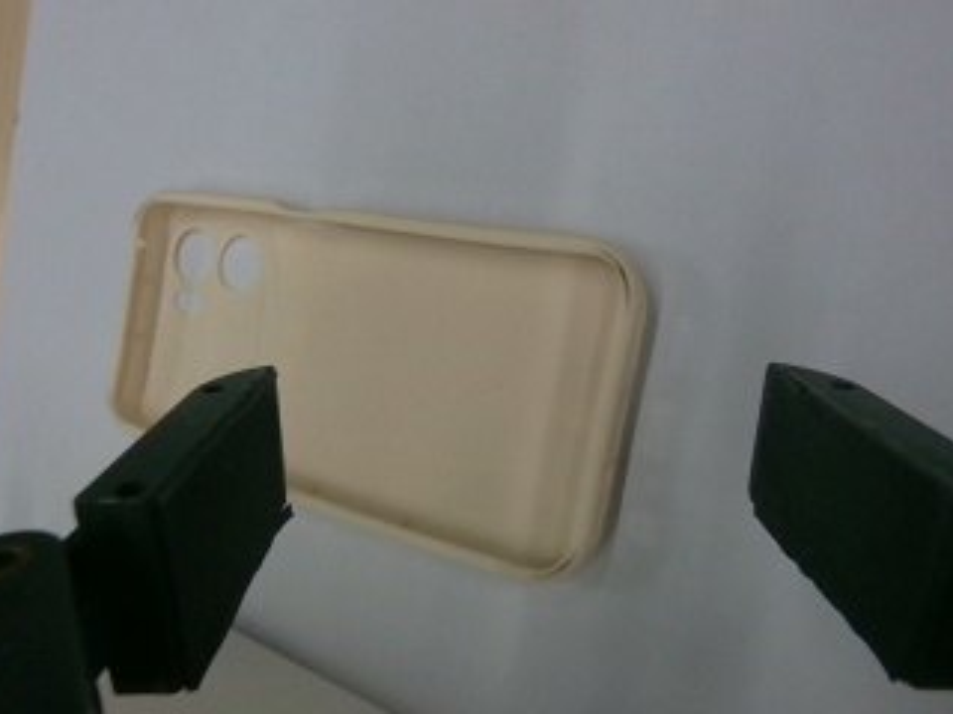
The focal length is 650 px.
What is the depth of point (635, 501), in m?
0.15
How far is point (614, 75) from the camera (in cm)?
15.5
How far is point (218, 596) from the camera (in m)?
0.07
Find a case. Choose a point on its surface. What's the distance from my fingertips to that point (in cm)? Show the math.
Where the fingertips would meet: pixel (521, 400), depth ≈ 11.4 cm
Case: pixel (448, 334), depth ≈ 17.1 cm
Ahead = object depth - fingertip depth = 17.1 - 11.4 = 5.7 cm
Right of the fingertips ≈ -1.5 cm
Down from the fingertips ≈ -1.4 cm
Total distance = √(ahead² + right² + down²) = √(5.7² + (-1.5)² + (-1.4)²) = 6.1 cm
